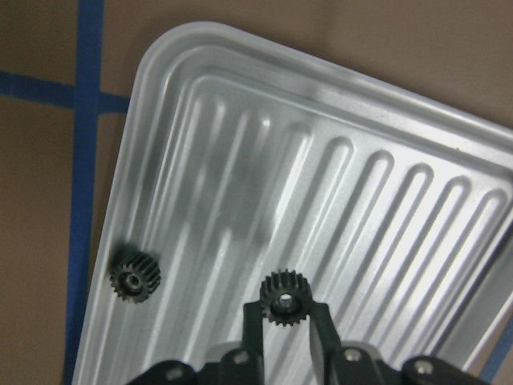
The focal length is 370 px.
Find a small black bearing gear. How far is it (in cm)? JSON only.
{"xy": [285, 292], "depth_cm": 15.4}
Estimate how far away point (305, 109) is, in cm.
16.0
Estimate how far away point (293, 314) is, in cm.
15.6
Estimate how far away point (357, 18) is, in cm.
14.9
